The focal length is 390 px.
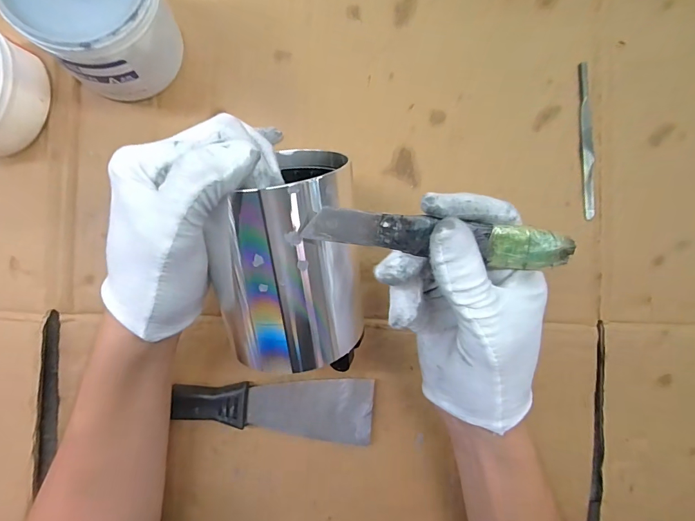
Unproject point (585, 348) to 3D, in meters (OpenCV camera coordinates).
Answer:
(0.187, 0.069, 0.312)

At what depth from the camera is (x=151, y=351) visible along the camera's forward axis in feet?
0.719

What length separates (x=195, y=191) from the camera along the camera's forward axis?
161mm

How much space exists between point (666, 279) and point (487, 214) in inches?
8.77

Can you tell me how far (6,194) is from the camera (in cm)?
28.9

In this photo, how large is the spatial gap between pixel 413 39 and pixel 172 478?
1.252 ft

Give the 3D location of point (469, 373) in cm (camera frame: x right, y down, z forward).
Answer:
(6.2, 5.8, 20.2)

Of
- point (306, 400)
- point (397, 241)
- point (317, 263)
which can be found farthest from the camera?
point (306, 400)

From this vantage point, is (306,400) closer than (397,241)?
No

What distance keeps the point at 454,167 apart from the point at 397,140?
49mm

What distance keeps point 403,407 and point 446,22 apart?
30.2 centimetres

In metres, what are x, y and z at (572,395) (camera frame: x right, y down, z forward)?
(0.178, 0.107, 0.313)

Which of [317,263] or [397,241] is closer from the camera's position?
[397,241]

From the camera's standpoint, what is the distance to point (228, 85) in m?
0.298

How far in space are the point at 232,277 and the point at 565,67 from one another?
0.302m

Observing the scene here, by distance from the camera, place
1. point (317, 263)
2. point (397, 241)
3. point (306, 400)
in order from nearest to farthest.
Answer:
point (397, 241), point (317, 263), point (306, 400)

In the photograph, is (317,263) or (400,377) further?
(400,377)

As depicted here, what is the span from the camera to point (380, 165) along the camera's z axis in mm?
306

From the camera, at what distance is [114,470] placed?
0.762ft

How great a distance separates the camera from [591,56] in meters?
0.315

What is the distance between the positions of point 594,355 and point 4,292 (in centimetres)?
44.9

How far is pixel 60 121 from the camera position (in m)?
0.283

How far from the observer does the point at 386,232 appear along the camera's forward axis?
0.188m
